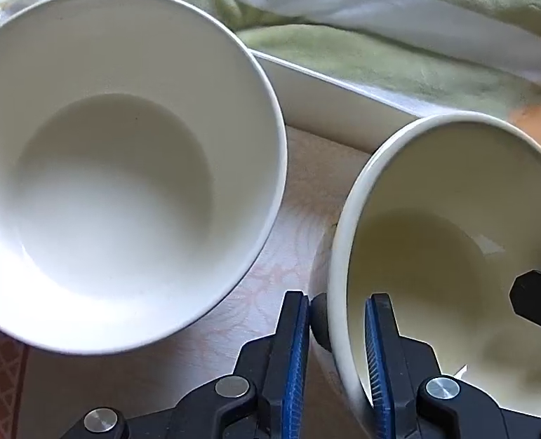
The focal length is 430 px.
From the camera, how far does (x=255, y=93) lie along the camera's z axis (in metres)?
0.127

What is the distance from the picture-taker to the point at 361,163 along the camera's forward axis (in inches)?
7.24

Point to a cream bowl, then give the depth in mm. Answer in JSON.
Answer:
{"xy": [450, 273], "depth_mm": 160}

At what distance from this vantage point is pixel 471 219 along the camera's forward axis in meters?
0.154

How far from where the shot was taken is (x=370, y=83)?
1.347 feet

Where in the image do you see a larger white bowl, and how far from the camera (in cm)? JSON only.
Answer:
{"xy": [103, 171], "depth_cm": 16.1}

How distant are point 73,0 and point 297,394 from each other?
0.427ft

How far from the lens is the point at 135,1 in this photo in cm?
12.3

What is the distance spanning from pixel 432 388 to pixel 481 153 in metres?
0.090

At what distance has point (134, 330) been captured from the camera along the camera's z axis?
0.365 ft

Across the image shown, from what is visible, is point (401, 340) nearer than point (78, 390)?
Yes

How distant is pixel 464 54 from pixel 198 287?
451mm

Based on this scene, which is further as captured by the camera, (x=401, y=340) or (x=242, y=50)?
(x=242, y=50)

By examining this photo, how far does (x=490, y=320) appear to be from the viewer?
15.4 cm

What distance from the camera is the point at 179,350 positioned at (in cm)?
15.4

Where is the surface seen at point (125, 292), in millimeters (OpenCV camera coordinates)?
(-54, 27, 152)

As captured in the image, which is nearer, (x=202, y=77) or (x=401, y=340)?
(x=401, y=340)

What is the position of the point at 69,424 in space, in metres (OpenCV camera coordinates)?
(-0.079, 0.077, 0.138)

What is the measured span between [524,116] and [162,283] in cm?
51.1
